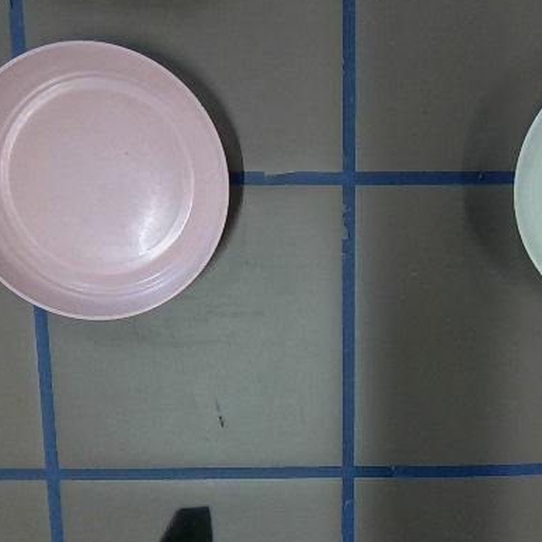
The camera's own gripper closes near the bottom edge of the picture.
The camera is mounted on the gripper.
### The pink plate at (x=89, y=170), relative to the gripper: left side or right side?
Left

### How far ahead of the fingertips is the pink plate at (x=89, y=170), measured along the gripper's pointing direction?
0.344m

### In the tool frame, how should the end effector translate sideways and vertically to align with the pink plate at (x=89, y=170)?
Left by 0.217m and up by 0.105m

